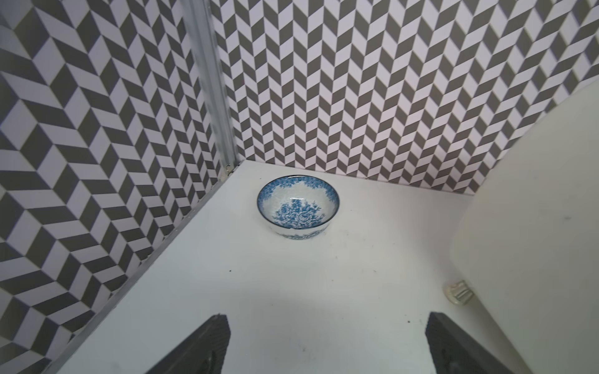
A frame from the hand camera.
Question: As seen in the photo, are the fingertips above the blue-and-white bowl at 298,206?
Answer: no

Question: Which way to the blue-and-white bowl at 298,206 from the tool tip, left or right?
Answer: left

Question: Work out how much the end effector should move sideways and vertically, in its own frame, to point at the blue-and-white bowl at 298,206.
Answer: 0.023 m to the left, 0.093 m down

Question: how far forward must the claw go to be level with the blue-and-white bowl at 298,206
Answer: ~0.257 m

